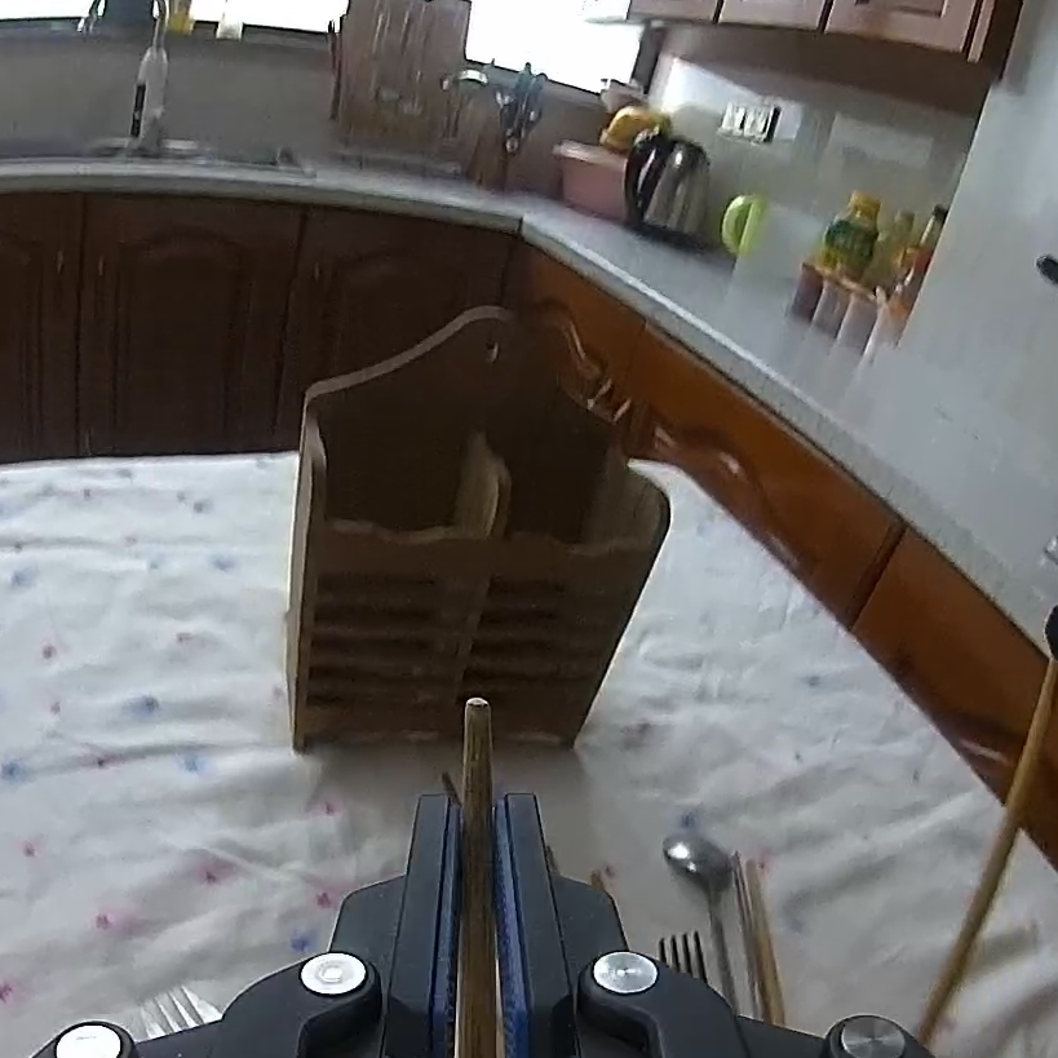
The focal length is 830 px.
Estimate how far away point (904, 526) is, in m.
0.612
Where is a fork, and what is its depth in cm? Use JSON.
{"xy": [180, 1000], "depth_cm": 25.0}
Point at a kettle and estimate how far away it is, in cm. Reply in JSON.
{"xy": [668, 167], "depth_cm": 144.7}
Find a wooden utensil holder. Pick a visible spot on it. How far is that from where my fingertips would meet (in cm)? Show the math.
Where the fingertips would meet: pixel (457, 813), depth: about 13.1 cm
Wooden utensil holder: pixel (539, 552), depth: about 31.9 cm
Ahead = object depth - fingertip depth = 31.9 - 13.1 = 18.8 cm
Right of the fingertips: about 3.1 cm
Down from the fingertips: about -5.3 cm
Total distance = sqrt(ahead^2 + right^2 + down^2) = sqrt(18.8^2 + 3.1^2 + (-5.3)^2) = 19.8 cm
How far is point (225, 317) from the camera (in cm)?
114.9
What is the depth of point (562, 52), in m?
1.542
